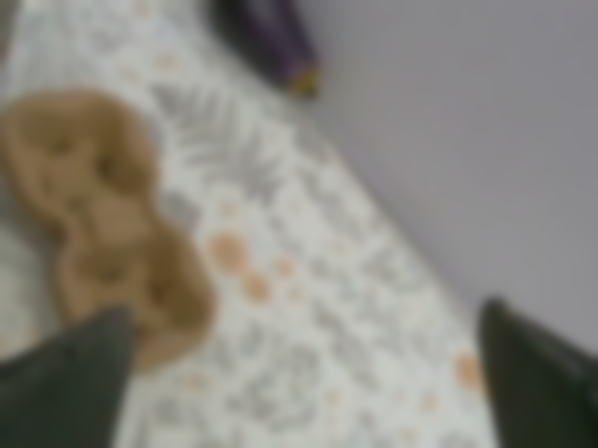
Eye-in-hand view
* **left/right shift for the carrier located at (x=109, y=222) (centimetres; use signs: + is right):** -14.2
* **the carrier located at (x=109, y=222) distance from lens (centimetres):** 44.9
